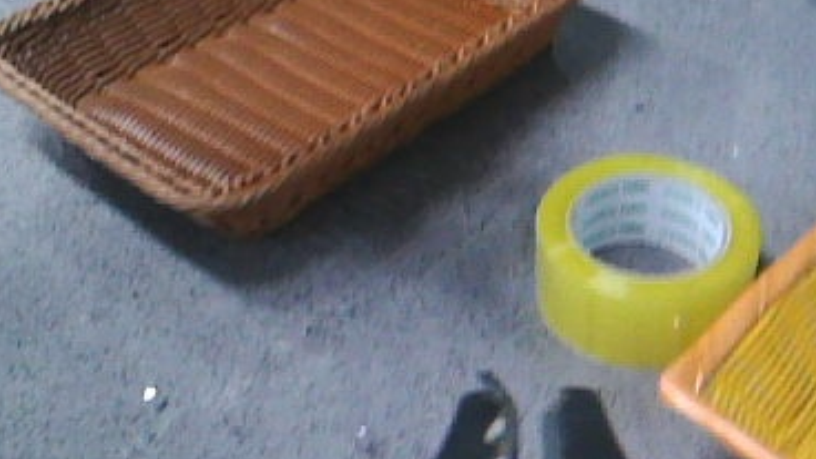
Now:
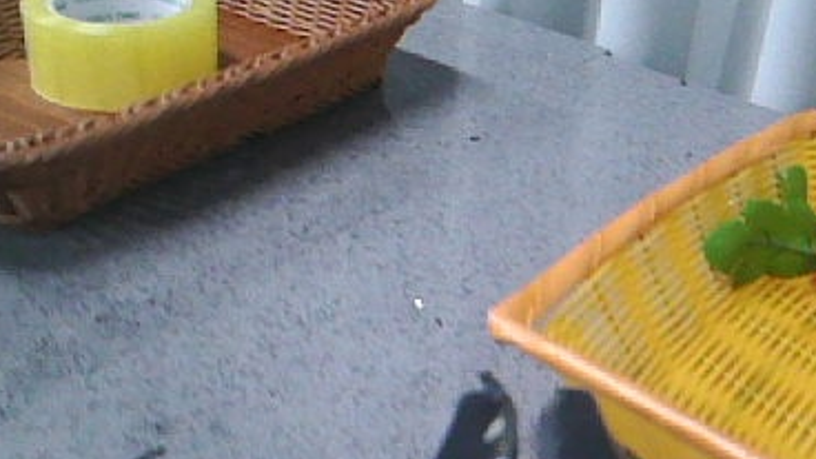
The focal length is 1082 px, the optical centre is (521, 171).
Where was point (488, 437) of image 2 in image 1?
on the gripper
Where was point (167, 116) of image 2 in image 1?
[359, 136]
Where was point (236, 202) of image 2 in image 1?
[419, 196]
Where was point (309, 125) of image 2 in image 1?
[480, 97]
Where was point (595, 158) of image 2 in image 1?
[760, 127]
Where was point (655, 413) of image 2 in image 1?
out of view
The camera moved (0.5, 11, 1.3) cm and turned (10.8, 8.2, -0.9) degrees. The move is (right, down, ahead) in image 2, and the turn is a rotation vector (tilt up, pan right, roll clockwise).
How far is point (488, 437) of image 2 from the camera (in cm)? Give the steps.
Match in image 1: it moves with the camera, so can't triangulate
Depth by eye: about 9.9 cm
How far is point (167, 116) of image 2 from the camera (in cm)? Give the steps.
Match in image 1: (359, 136)
Lens distortion: small
With the camera's turn undone = (359, 136) rotated by (-10.8, -8.2, 0.9) degrees = (192, 340)
Shift in y = 340 - 116 = 224 px
Pixels from centre = 340 - 171 = 169 px
Depth = (focal length * move down - pixels from centre * move ahead) / shift = (1082 * 11 - 169 * 1.3) / 224 = (11902 - 219.7) / 224 = 11682.3 / 224 = 52.2 cm
